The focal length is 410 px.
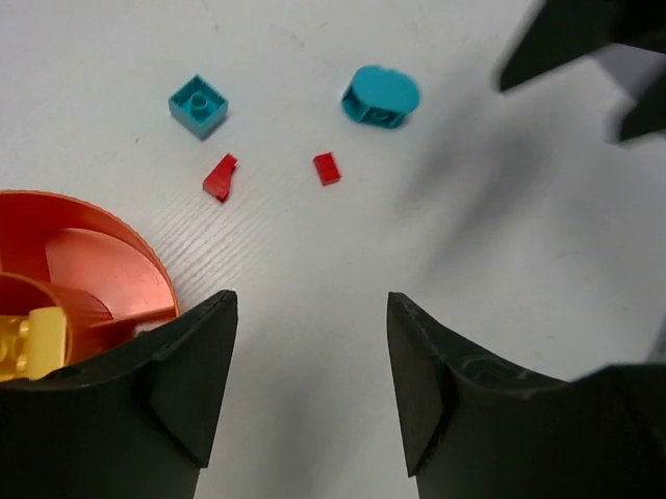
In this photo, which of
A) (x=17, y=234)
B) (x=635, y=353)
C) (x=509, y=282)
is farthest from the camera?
(x=635, y=353)

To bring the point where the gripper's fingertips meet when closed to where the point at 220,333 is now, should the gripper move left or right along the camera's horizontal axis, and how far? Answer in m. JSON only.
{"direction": "left", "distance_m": 0.027}

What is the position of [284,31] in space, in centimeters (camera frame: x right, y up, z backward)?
(-3.7, 20.1, -36.7)

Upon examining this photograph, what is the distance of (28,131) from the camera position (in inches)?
11.47

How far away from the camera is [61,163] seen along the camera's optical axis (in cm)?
29.4

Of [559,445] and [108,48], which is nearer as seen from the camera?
[559,445]

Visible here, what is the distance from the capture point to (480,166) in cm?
40.2

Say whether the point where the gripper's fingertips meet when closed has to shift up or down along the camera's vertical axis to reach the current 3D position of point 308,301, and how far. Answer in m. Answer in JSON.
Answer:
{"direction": "down", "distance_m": 0.022}

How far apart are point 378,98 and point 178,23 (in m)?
0.179

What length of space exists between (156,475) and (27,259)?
193mm

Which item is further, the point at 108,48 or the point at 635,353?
the point at 635,353

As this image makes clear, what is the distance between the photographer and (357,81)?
0.343m

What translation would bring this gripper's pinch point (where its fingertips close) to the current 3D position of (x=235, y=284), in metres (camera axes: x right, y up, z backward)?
(-0.063, -0.007, -0.165)

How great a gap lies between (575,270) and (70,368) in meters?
0.453

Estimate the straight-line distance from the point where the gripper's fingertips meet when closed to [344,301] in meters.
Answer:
0.190

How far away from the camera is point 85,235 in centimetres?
27.1

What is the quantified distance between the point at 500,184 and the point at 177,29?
327 millimetres

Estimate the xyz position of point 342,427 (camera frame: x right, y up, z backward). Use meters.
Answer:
(0.014, -0.136, -0.318)

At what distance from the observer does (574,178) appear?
17.12 inches

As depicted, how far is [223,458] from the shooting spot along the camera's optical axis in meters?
0.290

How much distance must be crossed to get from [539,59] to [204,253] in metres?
0.246

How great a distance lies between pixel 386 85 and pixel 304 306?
0.200m

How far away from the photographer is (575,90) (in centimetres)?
46.1

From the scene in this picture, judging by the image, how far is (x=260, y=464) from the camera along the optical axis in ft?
0.973

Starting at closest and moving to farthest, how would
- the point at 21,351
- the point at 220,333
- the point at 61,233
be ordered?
the point at 220,333 → the point at 21,351 → the point at 61,233

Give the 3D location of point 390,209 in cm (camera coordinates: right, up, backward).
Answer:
(5.8, 3.9, -36.5)
